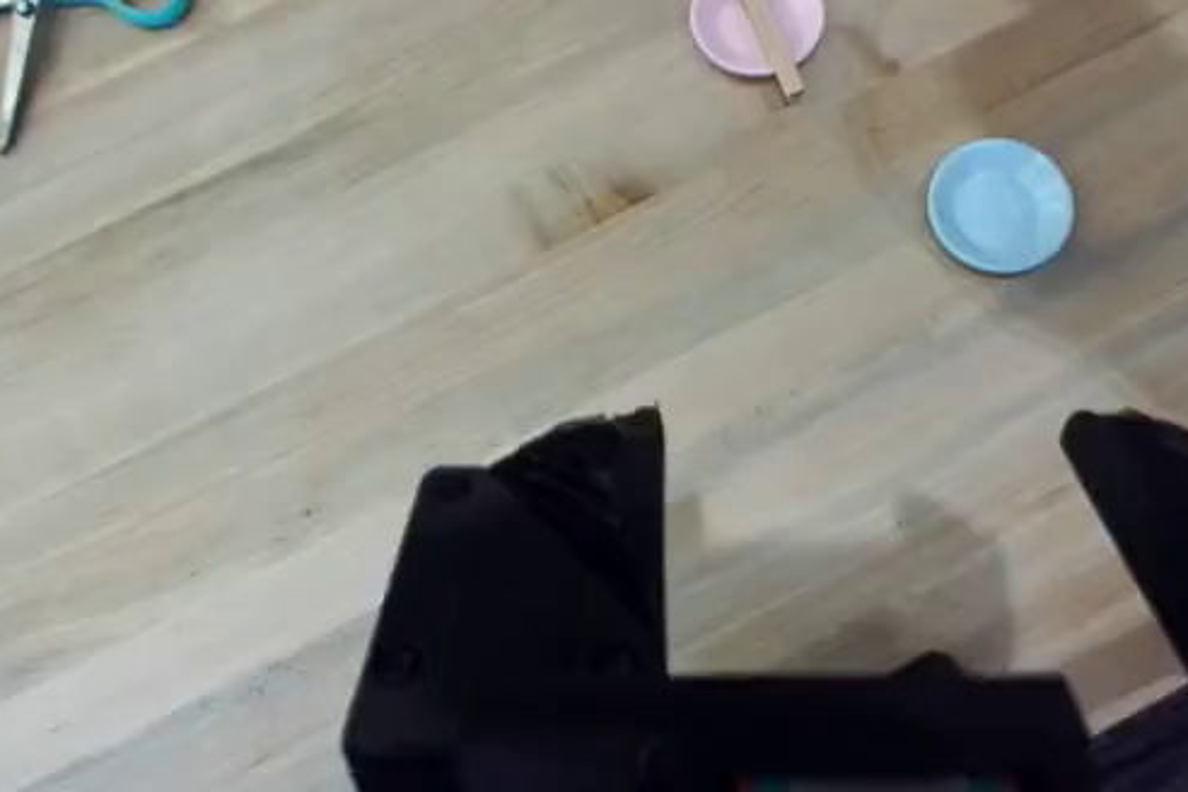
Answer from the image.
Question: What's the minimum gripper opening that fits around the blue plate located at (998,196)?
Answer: Approx. 79 millimetres

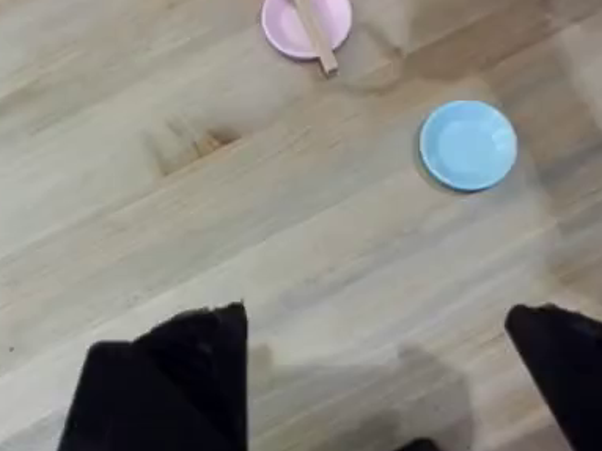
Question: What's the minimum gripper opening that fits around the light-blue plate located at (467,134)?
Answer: Approx. 79 millimetres

